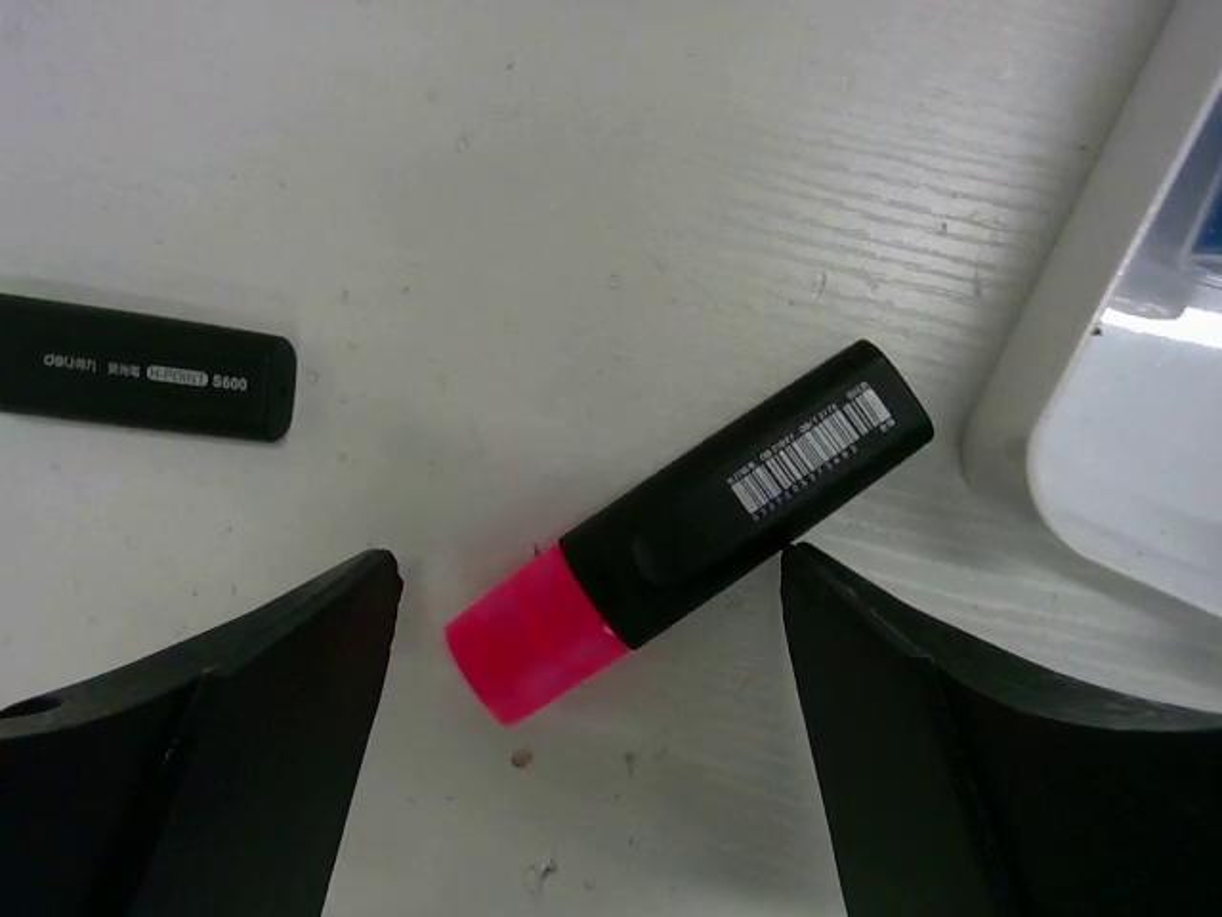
Determine the physical width of the pink-capped black highlighter at (722,507).

26 millimetres

How far is the pink cap at (531,639) away from the pink-capped black highlighter at (722,507)?

45 millimetres

length the pink-capped black highlighter at (722,507) please

103 millimetres

